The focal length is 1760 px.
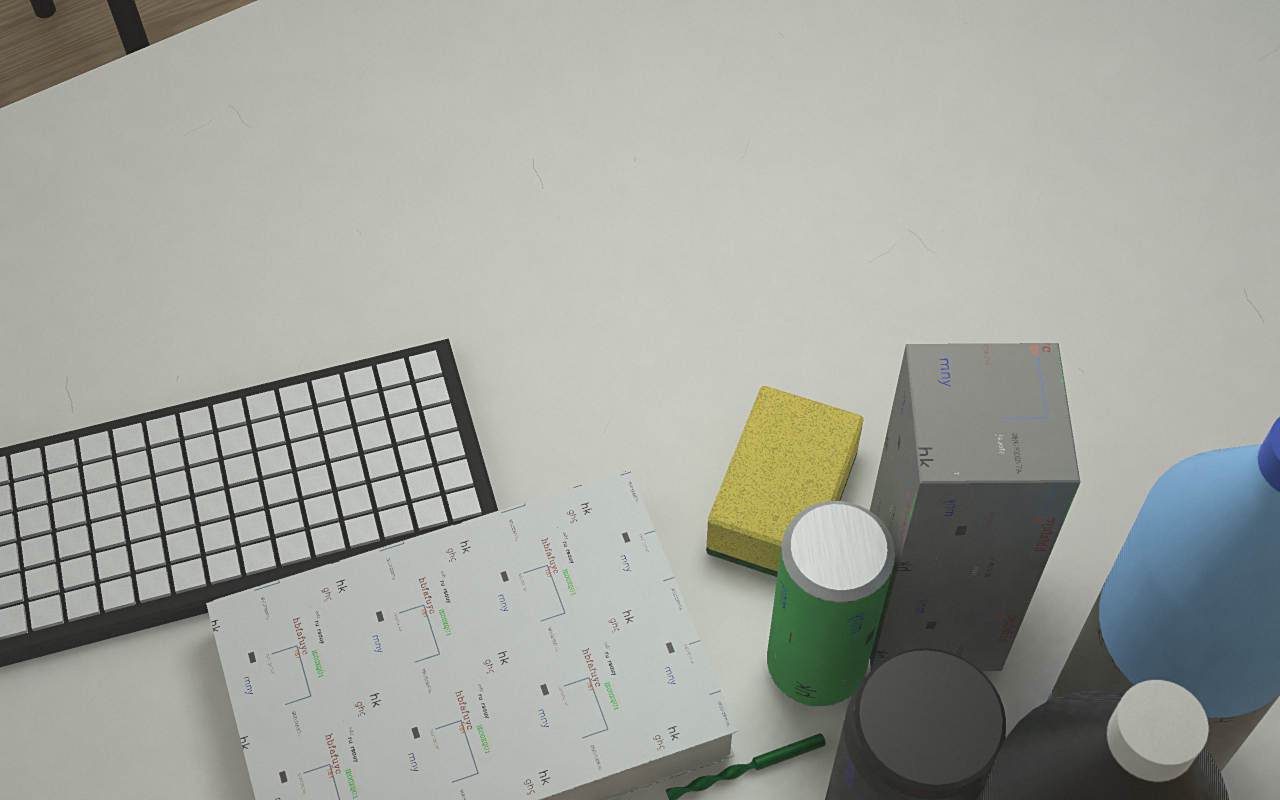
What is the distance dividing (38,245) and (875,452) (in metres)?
0.526

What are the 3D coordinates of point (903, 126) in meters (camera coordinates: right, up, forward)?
(0.169, 0.176, 1.134)

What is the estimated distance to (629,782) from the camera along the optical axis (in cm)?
89.1

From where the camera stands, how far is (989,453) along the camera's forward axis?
76.8cm

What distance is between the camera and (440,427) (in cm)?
99.6

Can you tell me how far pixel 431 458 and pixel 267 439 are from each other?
9.3 cm

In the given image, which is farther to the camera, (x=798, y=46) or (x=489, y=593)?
(x=798, y=46)

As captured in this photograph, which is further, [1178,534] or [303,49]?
[303,49]

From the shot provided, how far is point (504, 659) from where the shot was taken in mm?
901

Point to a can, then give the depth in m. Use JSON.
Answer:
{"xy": [828, 601], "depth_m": 0.814}

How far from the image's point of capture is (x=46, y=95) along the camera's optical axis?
1152 millimetres

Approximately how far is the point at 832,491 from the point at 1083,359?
0.196m

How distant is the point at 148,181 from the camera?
1.113m

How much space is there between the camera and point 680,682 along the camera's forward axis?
0.894 m

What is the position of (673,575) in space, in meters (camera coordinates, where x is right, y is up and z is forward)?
(0.018, -0.092, 0.926)

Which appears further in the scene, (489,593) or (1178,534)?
(489,593)

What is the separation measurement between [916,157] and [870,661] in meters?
0.351

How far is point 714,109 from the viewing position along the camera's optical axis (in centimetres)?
114.3
